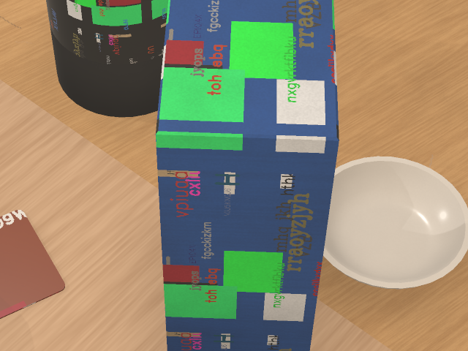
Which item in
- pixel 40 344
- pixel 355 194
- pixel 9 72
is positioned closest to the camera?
pixel 40 344

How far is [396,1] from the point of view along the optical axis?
0.663 metres

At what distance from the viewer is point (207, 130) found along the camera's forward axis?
1.207ft

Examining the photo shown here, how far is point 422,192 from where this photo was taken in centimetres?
56.1

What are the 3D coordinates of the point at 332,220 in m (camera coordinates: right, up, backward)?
(0.048, -0.022, -0.554)

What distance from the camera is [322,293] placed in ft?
1.757

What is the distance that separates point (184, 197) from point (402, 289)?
18.0 centimetres

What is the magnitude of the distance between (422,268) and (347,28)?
17.1 cm

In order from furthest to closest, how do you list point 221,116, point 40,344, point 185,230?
point 40,344 > point 185,230 > point 221,116

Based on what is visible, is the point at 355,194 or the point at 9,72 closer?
the point at 355,194

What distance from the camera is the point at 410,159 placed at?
0.588 m

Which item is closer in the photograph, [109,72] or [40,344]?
[40,344]

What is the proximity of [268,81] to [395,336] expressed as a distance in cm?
18.6

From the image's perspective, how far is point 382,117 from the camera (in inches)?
23.86

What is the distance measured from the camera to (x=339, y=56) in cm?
63.4

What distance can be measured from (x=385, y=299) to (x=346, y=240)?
35mm

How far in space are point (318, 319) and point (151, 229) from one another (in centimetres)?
9.4

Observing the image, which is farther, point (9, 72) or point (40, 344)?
point (9, 72)

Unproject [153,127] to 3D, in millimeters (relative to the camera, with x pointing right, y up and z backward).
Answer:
(-43, 25, -599)

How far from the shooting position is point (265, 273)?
16.87 inches

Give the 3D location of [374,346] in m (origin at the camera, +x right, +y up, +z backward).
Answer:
(0.064, -0.078, -0.518)

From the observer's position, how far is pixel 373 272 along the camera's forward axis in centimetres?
53.8

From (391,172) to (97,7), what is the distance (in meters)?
0.165
